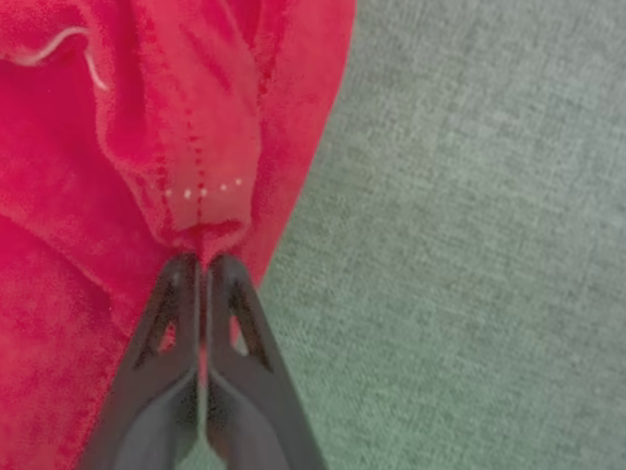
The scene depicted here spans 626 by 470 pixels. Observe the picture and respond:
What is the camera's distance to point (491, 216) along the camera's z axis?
134 millimetres

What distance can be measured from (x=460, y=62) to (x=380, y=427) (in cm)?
7.5

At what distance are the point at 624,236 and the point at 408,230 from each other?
0.045 metres

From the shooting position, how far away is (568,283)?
139 millimetres

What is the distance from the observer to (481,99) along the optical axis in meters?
0.133

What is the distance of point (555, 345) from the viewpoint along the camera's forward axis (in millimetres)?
139

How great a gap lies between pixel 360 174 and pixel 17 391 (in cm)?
7.8

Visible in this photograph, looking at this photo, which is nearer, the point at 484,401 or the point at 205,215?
the point at 205,215

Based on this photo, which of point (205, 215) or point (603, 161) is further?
point (603, 161)

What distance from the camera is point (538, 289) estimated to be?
0.451ft

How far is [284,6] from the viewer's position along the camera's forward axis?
0.350 feet

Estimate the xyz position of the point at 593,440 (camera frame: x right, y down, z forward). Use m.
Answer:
(0.055, 0.041, 0.142)

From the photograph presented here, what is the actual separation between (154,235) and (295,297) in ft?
0.111

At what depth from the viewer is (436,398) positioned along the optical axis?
13.4cm

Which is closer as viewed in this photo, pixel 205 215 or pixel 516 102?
pixel 205 215

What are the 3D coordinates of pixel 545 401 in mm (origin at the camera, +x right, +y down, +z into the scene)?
(45, 33, 139)

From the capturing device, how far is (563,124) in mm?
137

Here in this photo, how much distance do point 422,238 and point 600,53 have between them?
2.14 inches

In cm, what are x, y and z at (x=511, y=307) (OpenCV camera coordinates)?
(3.9, 1.4, 13.7)

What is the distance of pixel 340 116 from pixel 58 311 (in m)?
0.066

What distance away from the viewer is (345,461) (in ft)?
0.432
